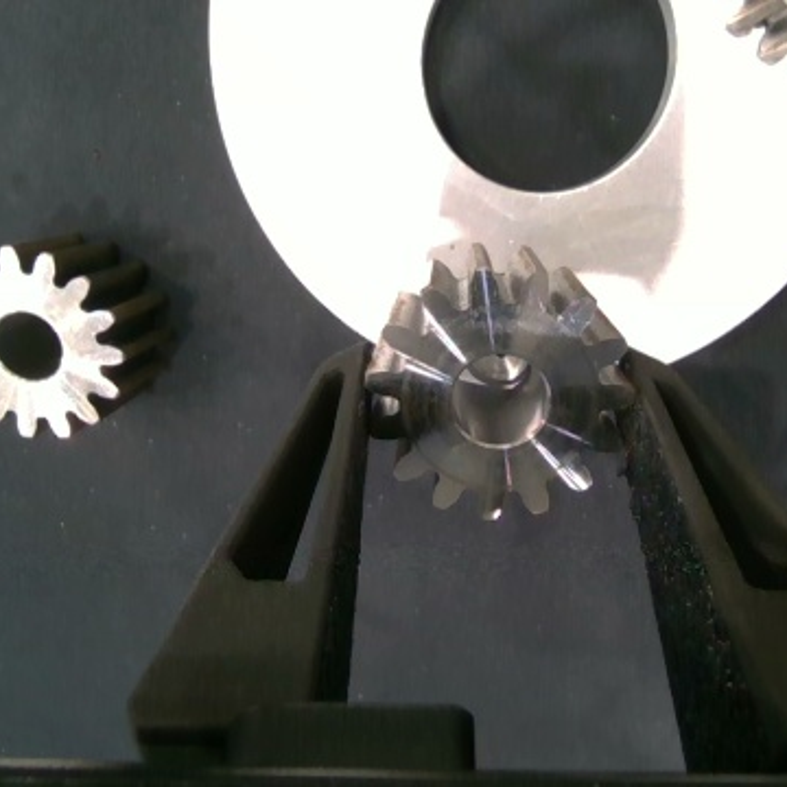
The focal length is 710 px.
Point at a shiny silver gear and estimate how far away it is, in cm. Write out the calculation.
Pixel: (492, 372)
Edge pixels: (465, 276), (545, 509)
Apparent size = √((545 - 465)² + (509 - 276)²) = 246 px
Actual size ≈ 4.0 cm
Distance from the camera = focal length × actual size / apparent size = 710 × 4.0 / 246 = 11.5 cm
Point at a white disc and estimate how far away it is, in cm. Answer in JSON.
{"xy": [687, 232], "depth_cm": 15.0}
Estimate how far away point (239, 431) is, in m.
0.178
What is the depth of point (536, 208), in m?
0.151
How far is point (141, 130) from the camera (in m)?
0.156
